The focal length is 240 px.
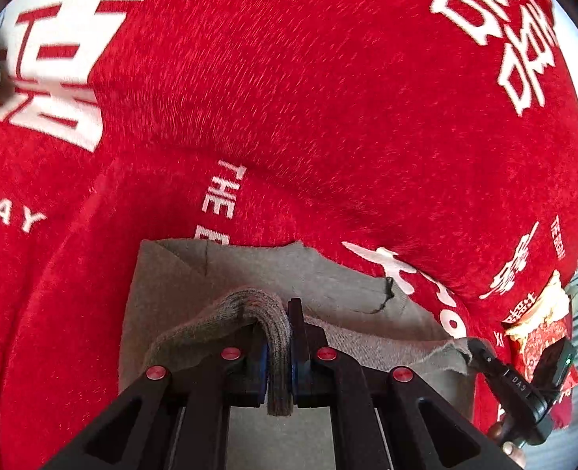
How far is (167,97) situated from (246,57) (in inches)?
2.91

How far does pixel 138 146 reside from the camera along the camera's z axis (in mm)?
227

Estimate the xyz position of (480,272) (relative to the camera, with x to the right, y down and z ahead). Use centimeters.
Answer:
(34.0, 6.3, 32.8)

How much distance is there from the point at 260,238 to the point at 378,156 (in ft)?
0.462

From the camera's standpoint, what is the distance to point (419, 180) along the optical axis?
0.727 feet

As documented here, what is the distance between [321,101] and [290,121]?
0.102ft

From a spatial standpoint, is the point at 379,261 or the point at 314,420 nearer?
the point at 314,420

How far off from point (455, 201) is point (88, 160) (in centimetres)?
43.3

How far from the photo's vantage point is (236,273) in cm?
19.3

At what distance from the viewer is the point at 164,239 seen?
0.178 metres

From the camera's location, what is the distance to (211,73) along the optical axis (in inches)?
6.20

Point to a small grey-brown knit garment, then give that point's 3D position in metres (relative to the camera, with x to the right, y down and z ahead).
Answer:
(278, 342), at (-0.004, 0.043, 0.090)

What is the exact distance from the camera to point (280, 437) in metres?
0.124

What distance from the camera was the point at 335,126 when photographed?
0.190 metres

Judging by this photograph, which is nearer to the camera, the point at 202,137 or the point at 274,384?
the point at 274,384

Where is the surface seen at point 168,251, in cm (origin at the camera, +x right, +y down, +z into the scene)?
(-8.7, 1.2, 16.2)

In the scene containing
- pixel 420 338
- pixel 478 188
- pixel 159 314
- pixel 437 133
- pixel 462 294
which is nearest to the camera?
pixel 159 314

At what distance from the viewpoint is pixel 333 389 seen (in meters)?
0.064
